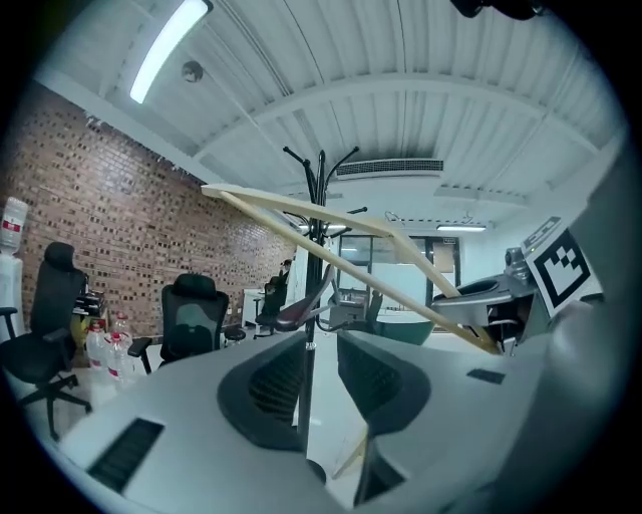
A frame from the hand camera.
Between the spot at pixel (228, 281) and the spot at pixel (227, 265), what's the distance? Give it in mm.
Straight line: 369 mm.
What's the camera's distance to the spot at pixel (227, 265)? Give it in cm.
Around 311.1 cm.
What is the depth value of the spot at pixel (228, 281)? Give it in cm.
Around 313.2 cm.
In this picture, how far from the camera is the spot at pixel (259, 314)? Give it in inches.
The camera is 121.3 in from the spot at pixel (259, 314).
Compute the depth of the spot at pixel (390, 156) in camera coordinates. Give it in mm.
Its depth is about 2237 mm.
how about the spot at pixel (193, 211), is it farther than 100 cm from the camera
Yes.
